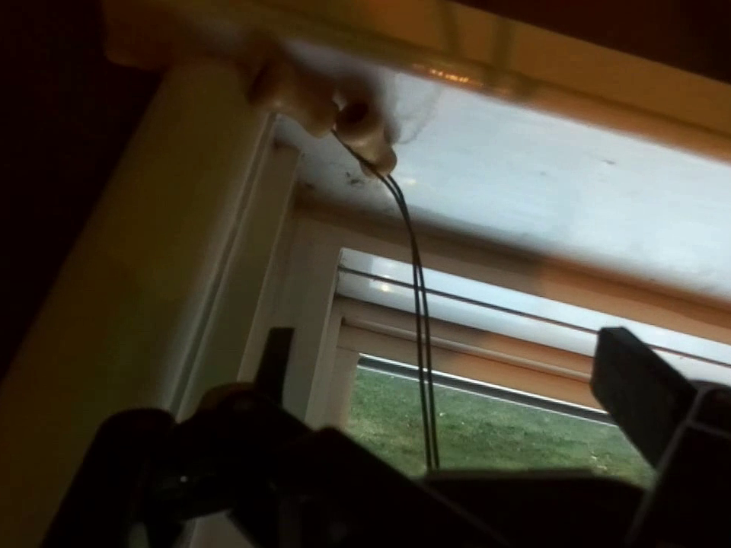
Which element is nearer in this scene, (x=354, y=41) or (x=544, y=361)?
(x=354, y=41)

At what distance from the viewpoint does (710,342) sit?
0.982 ft

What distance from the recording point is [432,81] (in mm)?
205

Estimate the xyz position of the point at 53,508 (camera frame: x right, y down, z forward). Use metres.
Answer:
(-0.072, 0.054, 0.125)

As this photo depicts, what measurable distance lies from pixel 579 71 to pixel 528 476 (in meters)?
0.169

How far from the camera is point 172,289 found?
162 mm

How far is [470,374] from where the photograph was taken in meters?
0.318

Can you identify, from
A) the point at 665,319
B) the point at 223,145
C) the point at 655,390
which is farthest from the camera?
the point at 665,319

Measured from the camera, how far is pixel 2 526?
121mm

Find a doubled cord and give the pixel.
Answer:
[419,304]

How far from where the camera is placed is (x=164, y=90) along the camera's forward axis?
0.201 metres

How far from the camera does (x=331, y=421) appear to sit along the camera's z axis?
292 mm

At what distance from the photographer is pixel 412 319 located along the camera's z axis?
0.309 metres

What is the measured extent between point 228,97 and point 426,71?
2.86 inches

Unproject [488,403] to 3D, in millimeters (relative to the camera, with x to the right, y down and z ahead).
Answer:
(74, 78, 340)

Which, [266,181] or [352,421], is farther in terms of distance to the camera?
[352,421]

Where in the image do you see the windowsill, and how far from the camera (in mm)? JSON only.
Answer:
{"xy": [575, 160], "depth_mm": 228}

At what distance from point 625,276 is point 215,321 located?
20.9 cm

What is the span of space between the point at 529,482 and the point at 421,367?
8.68 inches
